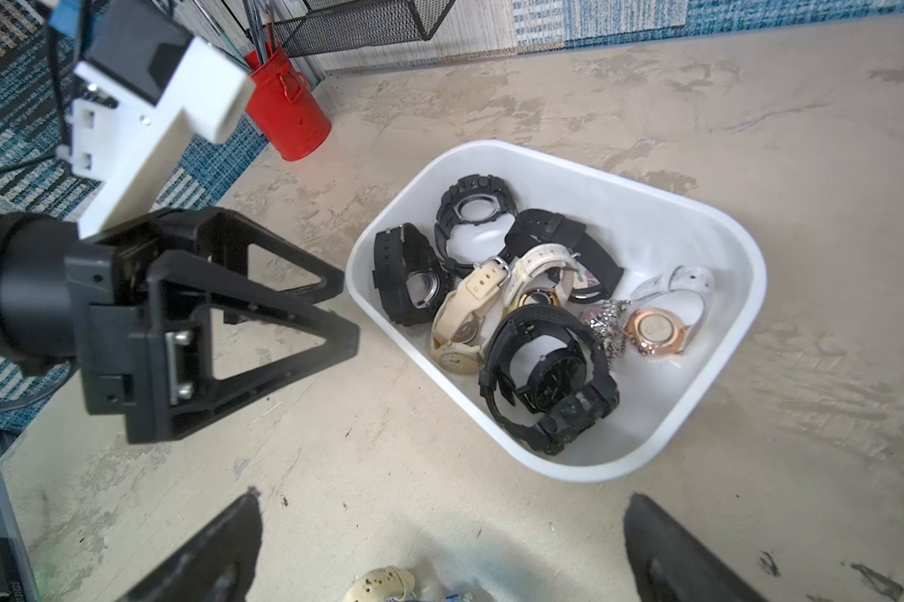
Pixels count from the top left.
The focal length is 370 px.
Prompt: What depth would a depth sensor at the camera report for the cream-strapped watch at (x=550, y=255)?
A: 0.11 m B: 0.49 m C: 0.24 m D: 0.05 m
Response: C: 0.24 m

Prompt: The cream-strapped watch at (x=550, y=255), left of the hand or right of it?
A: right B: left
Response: A: right

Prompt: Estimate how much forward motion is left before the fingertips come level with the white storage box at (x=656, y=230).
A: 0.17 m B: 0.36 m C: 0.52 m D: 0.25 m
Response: A: 0.17 m

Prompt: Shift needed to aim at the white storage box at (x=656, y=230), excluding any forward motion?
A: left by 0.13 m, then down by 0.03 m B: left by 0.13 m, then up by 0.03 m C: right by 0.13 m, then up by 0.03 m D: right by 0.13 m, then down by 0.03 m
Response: C: right by 0.13 m, then up by 0.03 m

